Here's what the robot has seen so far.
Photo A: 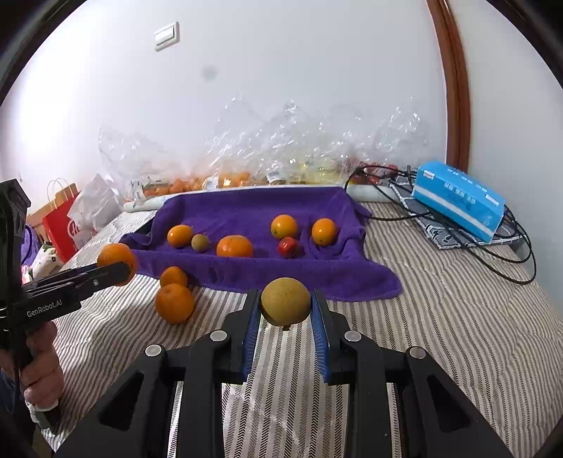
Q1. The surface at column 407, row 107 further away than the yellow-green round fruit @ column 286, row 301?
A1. yes

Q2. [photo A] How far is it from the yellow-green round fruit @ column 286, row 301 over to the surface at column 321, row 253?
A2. about 148 mm

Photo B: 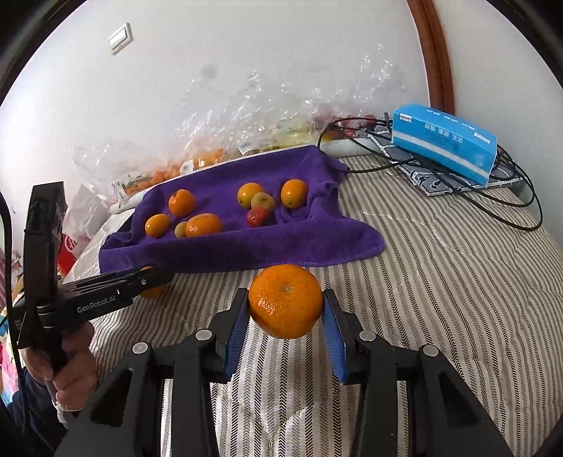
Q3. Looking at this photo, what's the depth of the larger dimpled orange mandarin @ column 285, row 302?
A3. about 101 mm

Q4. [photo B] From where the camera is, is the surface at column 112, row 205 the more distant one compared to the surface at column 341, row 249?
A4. yes

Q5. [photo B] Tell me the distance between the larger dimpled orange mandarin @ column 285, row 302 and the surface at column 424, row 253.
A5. about 134 mm

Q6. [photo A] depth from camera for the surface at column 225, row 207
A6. about 393 mm

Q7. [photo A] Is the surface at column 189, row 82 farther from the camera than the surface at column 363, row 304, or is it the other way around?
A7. the surface at column 189, row 82

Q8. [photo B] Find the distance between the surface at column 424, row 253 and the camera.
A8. about 160 mm

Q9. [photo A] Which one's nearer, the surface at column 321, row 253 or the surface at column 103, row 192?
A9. the surface at column 321, row 253

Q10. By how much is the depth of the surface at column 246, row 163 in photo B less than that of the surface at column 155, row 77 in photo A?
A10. 75 mm

